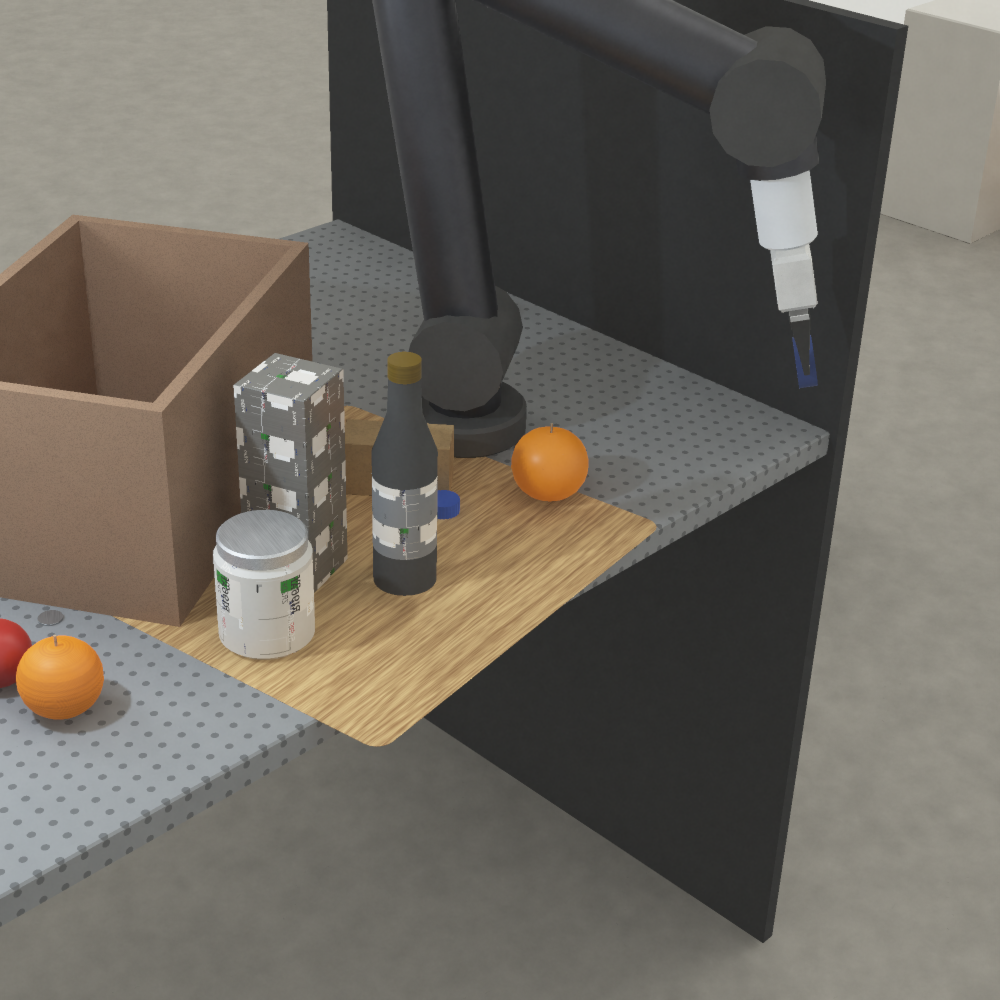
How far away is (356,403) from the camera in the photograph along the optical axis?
1.931 meters

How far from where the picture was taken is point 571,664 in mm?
2378

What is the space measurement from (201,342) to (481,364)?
305 mm

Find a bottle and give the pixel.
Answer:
(404, 486)

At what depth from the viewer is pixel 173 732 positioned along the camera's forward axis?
1.428m

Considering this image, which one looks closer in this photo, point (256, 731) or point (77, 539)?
point (256, 731)

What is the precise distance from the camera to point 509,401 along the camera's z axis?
1870 mm

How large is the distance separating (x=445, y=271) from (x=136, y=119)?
3560 mm

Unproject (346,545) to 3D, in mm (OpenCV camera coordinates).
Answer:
(-147, 44, 1648)

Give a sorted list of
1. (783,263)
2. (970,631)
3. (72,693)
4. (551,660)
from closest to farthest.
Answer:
(72,693) → (783,263) → (551,660) → (970,631)

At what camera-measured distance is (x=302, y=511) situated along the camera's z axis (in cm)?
155.6

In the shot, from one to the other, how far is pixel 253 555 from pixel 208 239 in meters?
0.450

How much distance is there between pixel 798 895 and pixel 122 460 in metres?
1.299

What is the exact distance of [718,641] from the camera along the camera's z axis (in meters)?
2.151

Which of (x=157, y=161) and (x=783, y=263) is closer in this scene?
(x=783, y=263)

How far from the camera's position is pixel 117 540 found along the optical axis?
59.91 inches

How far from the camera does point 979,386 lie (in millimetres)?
3718

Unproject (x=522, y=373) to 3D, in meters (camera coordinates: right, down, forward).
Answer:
(0.026, -0.147, 2.006)

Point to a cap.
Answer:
(447, 504)
